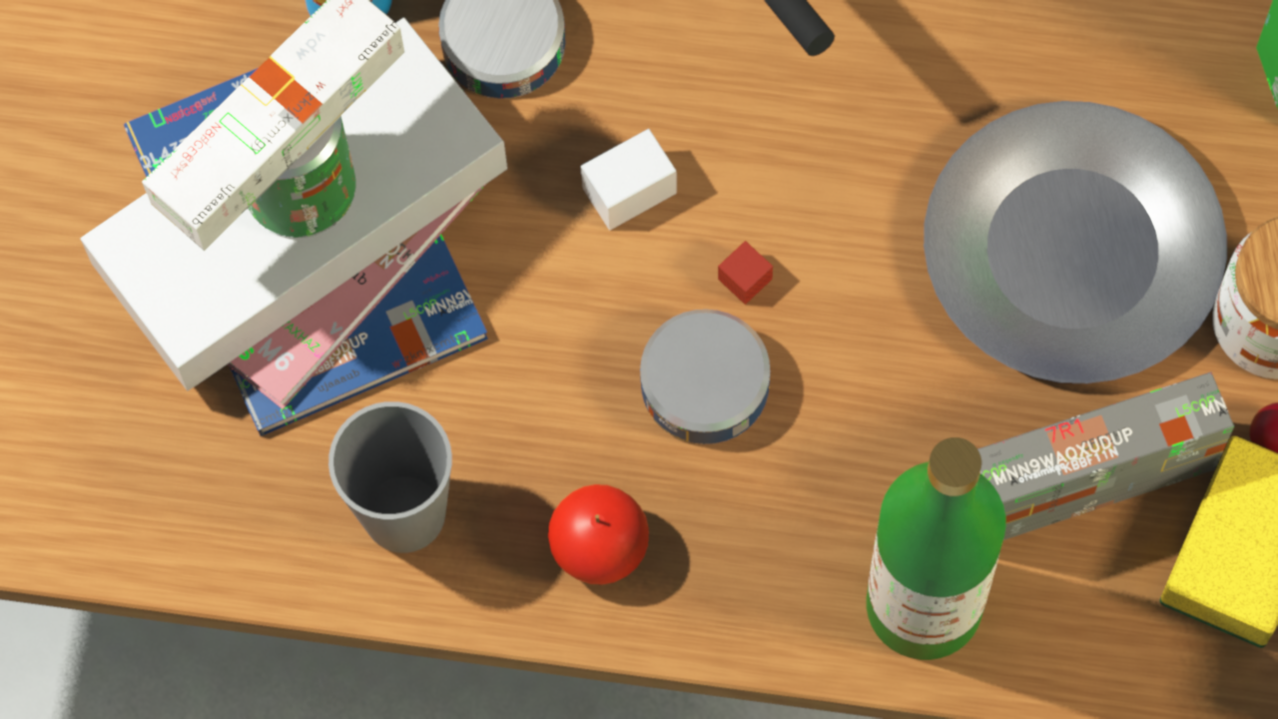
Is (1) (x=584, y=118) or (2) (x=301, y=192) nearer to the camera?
(2) (x=301, y=192)

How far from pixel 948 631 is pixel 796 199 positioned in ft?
1.11

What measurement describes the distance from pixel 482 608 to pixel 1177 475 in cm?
46.0

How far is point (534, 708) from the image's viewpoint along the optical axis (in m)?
3.09

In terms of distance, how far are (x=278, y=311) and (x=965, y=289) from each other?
17.92 inches

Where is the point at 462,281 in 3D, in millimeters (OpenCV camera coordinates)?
(-117, -52, 2428)

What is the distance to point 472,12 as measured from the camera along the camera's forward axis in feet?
8.10

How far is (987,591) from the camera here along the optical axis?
2273mm

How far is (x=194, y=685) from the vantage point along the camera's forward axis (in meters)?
3.10

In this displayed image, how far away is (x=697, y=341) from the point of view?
2389 mm

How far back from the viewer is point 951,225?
243.6 centimetres

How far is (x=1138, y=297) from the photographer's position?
2.43 meters

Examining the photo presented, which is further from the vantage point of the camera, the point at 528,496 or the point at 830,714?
the point at 830,714

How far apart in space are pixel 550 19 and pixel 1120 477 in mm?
498

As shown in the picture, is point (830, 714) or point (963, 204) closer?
point (963, 204)

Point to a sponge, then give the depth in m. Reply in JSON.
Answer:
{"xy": [1233, 549], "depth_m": 2.331}

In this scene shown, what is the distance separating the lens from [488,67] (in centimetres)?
245.6

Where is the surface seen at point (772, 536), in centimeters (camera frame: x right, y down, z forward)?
(8.7, 11.6, 238.1)
